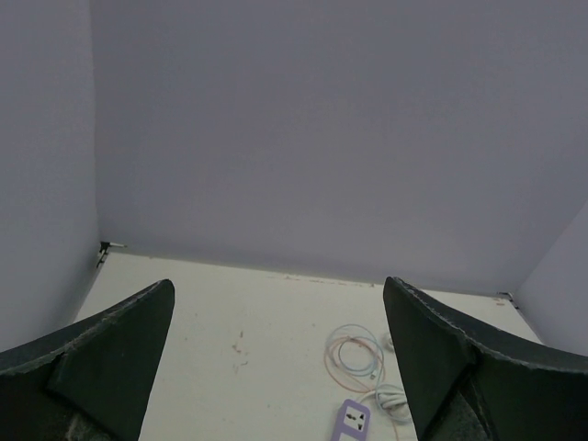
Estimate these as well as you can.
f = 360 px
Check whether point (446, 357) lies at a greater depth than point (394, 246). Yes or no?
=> no
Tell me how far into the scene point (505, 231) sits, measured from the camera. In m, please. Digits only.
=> 0.953
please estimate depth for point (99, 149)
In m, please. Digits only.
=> 0.712
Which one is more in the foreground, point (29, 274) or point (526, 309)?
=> point (29, 274)
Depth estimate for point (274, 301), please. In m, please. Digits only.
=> 0.813
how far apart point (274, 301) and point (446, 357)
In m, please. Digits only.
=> 0.745
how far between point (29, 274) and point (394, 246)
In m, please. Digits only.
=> 0.770
